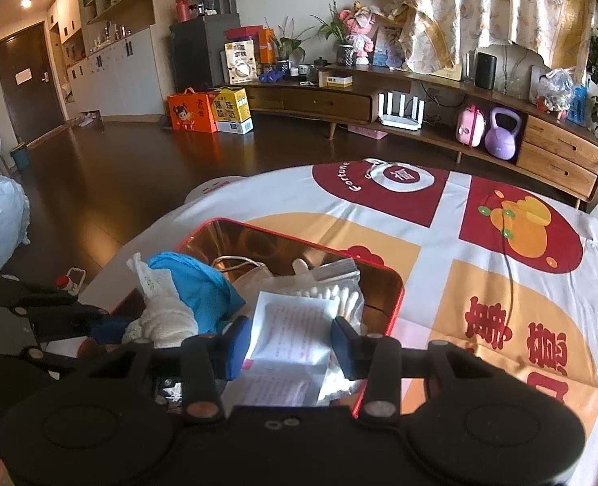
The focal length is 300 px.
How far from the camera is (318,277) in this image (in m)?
0.189

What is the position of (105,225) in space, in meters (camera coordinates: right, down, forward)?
(-1.000, -0.100, 1.326)

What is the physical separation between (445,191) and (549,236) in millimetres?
182

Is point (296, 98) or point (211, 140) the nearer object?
point (296, 98)

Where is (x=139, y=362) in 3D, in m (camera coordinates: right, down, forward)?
(-0.044, 0.033, 0.070)

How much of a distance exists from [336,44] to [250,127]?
2.747ft

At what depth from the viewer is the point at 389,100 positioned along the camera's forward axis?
61.48 inches

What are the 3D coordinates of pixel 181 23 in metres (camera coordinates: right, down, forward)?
(-0.873, -1.676, 1.703)

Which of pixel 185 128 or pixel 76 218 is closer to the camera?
pixel 76 218

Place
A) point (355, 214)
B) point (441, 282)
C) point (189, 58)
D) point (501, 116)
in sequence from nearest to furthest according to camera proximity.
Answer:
point (441, 282), point (355, 214), point (501, 116), point (189, 58)

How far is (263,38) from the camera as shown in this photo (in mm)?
1805

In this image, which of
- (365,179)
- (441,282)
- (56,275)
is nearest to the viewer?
(441,282)

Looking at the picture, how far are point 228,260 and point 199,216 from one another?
0.441 ft

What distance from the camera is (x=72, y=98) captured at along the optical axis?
3.277 meters

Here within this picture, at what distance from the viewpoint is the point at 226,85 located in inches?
74.75

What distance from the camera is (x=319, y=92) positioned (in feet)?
5.302

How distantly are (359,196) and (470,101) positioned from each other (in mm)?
1458

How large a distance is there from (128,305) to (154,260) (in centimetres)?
4.2

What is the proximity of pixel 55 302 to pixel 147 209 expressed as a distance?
1419 millimetres

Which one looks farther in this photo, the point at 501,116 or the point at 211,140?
the point at 211,140

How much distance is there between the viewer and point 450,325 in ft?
0.791

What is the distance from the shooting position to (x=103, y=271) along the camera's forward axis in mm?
321

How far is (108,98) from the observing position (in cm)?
275.4
